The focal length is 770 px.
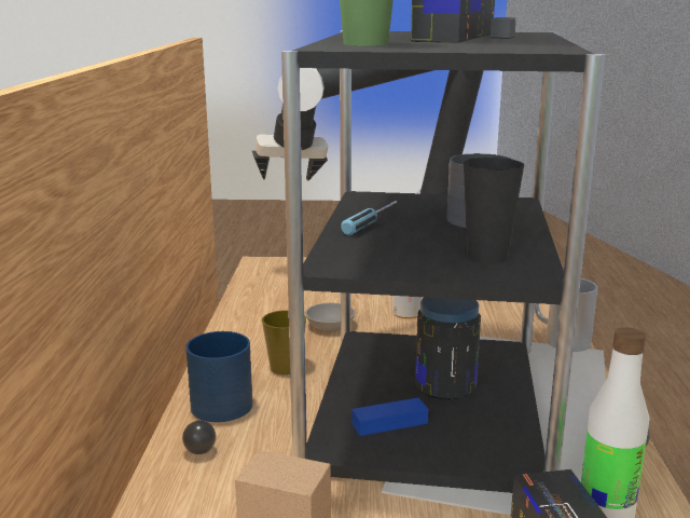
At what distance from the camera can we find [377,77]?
4.458 feet

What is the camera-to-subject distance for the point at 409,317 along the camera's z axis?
1.39m

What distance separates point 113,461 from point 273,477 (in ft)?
1.21

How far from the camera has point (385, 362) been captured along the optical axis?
118.6cm

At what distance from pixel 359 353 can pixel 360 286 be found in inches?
15.21

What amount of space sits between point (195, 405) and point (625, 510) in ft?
1.86

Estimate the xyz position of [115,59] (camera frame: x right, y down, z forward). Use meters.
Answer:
(-0.325, -0.282, 1.088)

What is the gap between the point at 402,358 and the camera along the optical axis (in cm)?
119.7

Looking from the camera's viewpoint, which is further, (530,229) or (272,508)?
(530,229)

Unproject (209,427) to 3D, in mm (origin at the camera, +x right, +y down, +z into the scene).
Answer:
(-172, 215, 977)

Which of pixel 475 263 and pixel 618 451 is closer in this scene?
pixel 618 451

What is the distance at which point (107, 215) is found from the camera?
1.02 m

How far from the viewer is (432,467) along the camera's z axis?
92.5cm

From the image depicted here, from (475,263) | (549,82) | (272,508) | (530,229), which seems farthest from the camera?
(549,82)

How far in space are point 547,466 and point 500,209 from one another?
0.30 m

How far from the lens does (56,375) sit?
86.7cm

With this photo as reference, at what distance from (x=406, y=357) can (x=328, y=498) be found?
407 mm

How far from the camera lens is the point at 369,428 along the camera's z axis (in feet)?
3.25

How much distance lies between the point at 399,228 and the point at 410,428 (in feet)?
0.87

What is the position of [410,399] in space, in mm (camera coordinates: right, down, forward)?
(88, 190, 1035)

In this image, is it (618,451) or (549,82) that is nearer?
(618,451)

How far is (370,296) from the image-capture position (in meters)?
1.49

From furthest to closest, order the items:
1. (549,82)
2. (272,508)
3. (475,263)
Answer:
(549,82), (475,263), (272,508)
